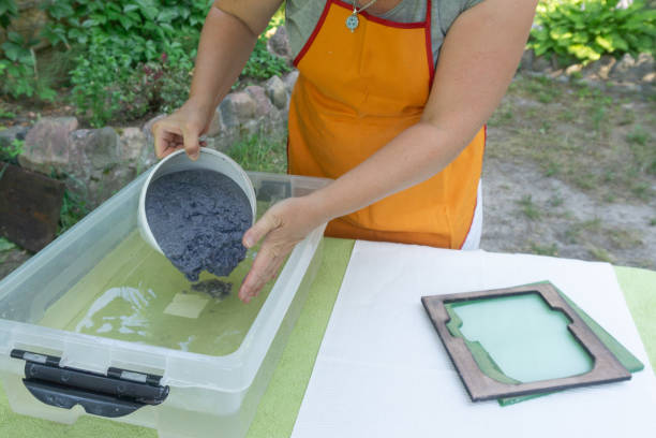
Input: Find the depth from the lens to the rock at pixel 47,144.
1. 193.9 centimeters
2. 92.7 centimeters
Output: 1. 193.9 centimeters
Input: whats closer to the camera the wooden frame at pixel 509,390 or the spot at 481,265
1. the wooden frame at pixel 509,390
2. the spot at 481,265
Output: 1. the wooden frame at pixel 509,390
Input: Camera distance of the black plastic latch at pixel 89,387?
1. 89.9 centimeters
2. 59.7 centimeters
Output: 1. 89.9 centimeters
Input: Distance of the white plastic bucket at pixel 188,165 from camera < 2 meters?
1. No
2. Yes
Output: 2. Yes
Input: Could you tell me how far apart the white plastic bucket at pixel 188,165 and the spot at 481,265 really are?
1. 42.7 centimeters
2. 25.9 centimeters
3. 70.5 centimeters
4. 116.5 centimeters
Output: 1. 42.7 centimeters
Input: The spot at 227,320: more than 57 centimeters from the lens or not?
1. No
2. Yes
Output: 2. Yes
